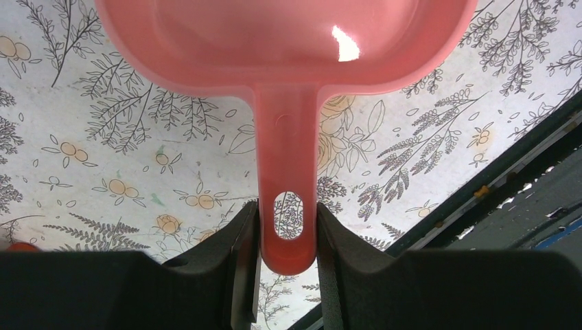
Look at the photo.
Question: In this image, which is closer: the point at 404,149 or the point at 254,60?
Answer: point at 254,60

Question: How far is the point at 266,291 from where the picture was taken in centimeters? Digits only.
Answer: 26.4

Question: What depth would a depth sensor at the camera report for the point at 246,182 in centimeters? Digits only.
Answer: 19.8

Question: What is the distance between the camera and the point at 288,83 in centimeters? Digits only.
Answer: 11.2

Question: Work out how far the point at 40,127 is from the camera's viewpoint. I need it in centimeters. Digits only.
Answer: 17.6

Question: what is distance of the point at 143,178 to the camera
I need it in centimeters. Digits only.
Answer: 19.6

